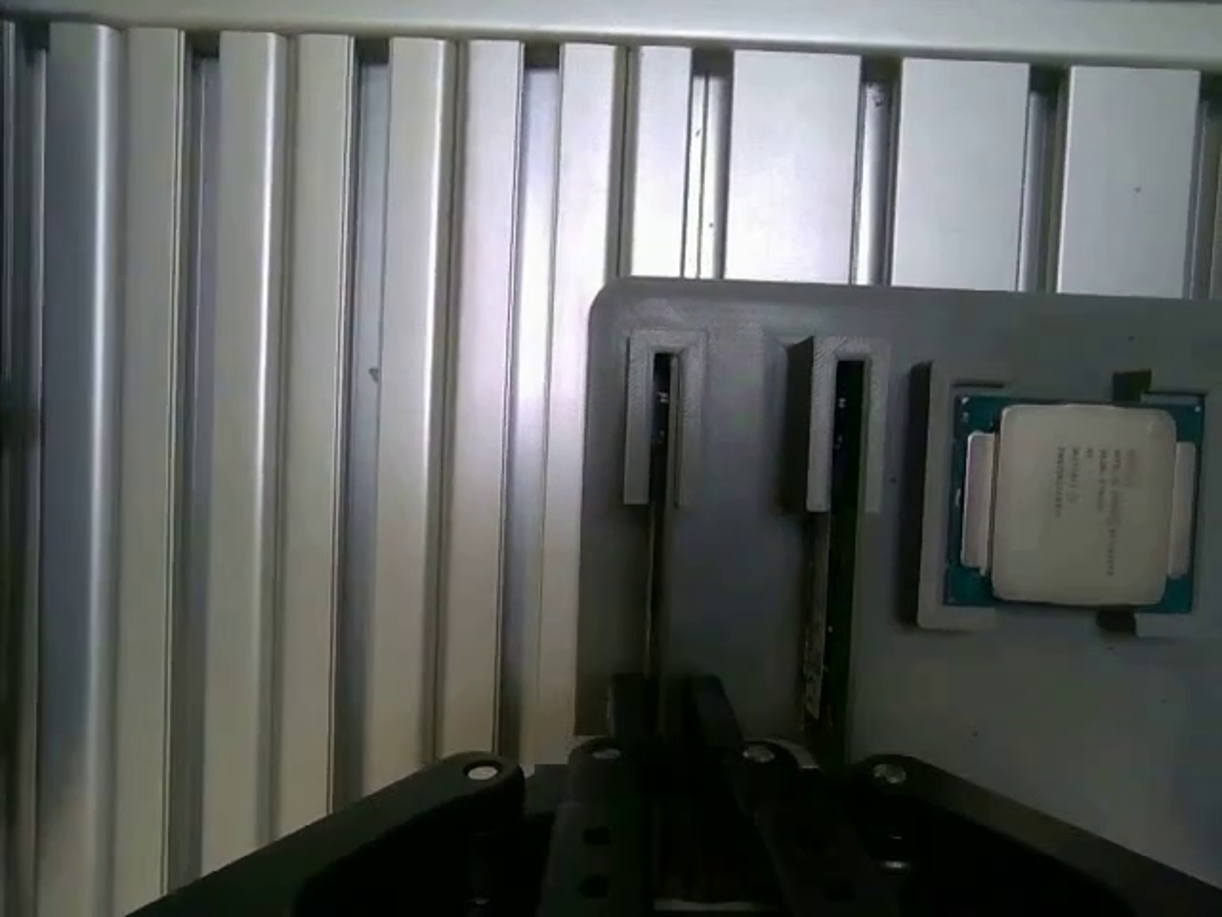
- how wide would u say the processor chip @ x=1083, y=486 is
A. 0.261 metres B. 0.072 metres C. 0.137 metres D. 0.038 metres
- D.
- What's the range from the camera to the processor chip @ x=1083, y=486?
A. 0.244 metres B. 0.157 metres C. 0.064 metres D. 0.100 metres
- B.
